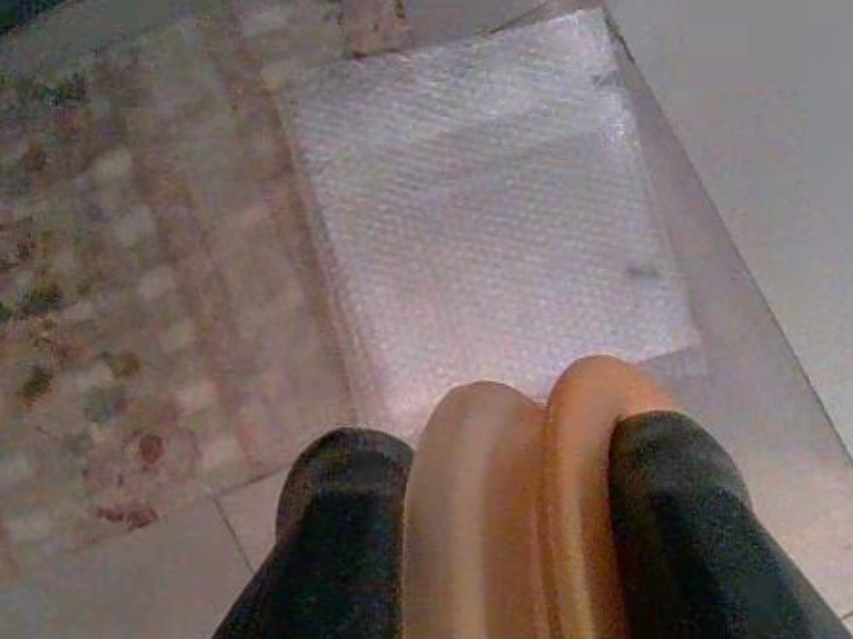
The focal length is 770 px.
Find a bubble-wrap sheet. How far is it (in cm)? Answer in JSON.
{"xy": [481, 214], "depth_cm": 64.8}
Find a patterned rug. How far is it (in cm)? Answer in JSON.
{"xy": [62, 309], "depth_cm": 65.7}
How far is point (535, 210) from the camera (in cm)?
64.9
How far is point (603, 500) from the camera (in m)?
0.081
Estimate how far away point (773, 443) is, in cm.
65.7
